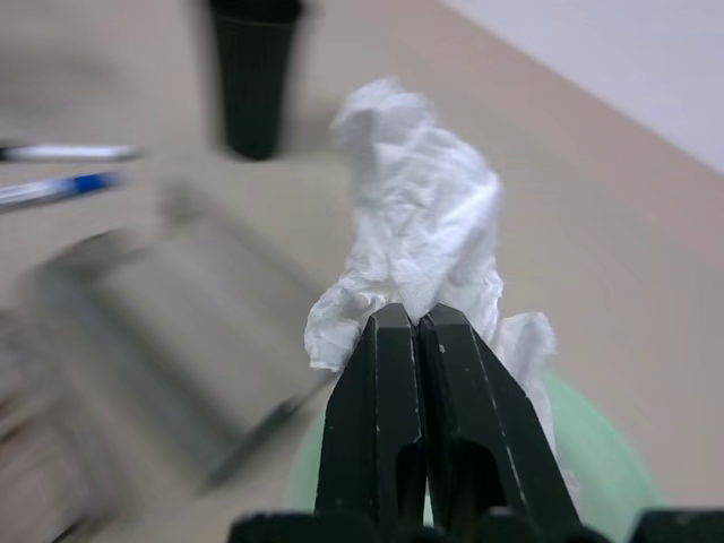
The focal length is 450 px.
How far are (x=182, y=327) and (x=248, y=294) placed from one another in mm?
43

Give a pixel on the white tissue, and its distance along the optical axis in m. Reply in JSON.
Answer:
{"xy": [421, 240], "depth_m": 0.102}

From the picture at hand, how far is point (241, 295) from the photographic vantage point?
10.60 inches

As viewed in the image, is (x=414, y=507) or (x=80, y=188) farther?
(x=80, y=188)

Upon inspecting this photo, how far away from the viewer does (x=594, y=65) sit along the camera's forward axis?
0.583m

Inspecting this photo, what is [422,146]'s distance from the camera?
4.32 inches

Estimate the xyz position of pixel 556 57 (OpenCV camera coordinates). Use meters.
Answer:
(0.277, -0.298, 0.612)

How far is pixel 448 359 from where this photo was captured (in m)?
0.071

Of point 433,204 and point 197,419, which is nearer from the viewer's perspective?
point 433,204

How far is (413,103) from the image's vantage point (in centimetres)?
11.0

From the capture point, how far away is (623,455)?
255 millimetres

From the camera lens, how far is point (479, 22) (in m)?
0.669

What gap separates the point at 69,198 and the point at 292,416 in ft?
0.685

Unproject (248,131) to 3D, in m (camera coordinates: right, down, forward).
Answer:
(-0.083, -0.106, 0.338)

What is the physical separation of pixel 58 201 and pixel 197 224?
0.089 meters

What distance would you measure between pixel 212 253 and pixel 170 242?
0.028 meters

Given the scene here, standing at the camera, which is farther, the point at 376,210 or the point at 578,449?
the point at 578,449

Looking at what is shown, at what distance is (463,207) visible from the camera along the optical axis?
0.108 meters
